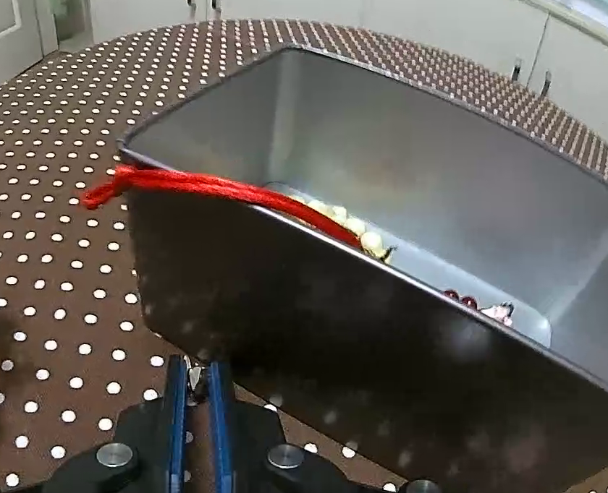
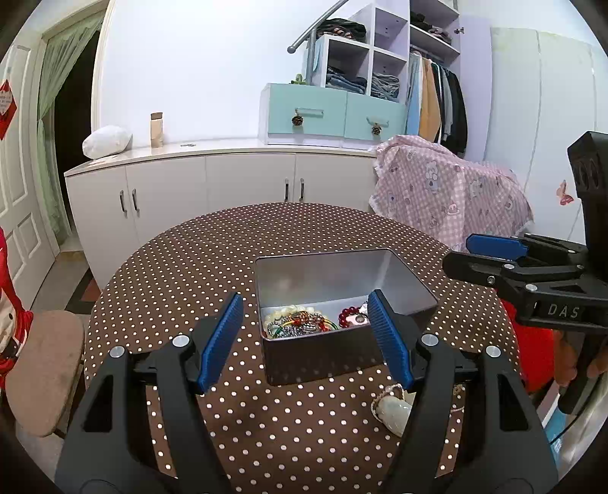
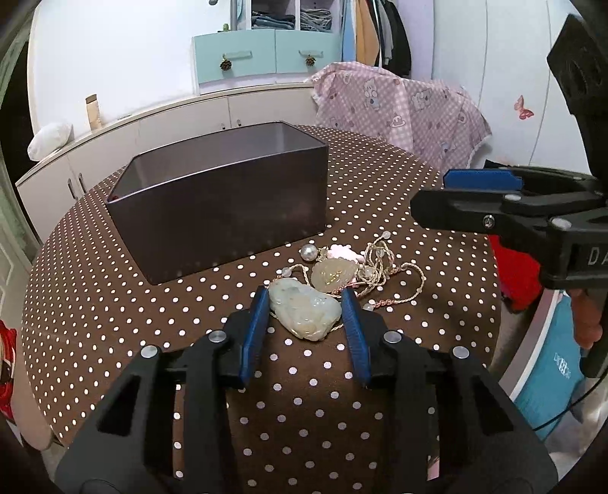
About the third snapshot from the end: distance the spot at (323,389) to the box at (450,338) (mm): 41
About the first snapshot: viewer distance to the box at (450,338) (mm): 80
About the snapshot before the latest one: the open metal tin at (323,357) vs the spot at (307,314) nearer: open metal tin at (323,357)
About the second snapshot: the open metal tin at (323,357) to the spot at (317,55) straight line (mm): 1197
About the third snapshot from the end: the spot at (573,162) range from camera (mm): 132
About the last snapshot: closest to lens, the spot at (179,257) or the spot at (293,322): spot at (293,322)
